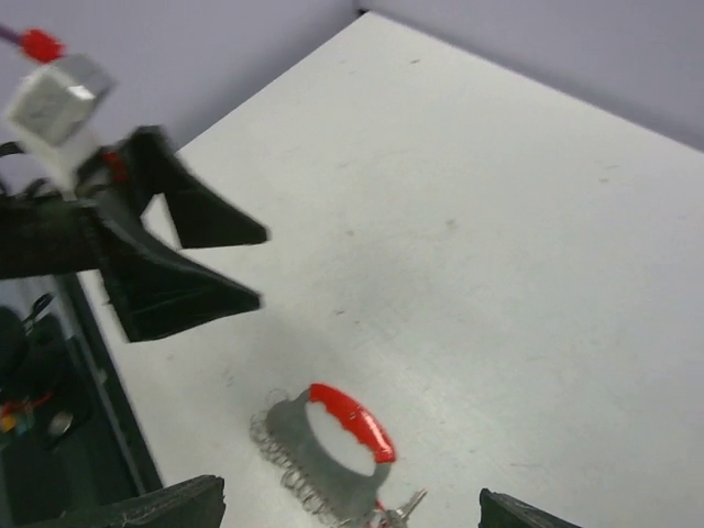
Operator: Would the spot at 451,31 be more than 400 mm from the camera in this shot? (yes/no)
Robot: yes
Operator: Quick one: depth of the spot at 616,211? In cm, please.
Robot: Around 45.1 cm.
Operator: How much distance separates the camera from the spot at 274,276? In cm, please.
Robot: 53.4 cm.
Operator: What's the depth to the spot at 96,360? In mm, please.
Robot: Depth: 551 mm.
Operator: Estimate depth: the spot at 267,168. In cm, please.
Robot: Estimated at 62.4 cm.
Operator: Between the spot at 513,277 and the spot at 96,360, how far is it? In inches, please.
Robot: 20.4 in or so.
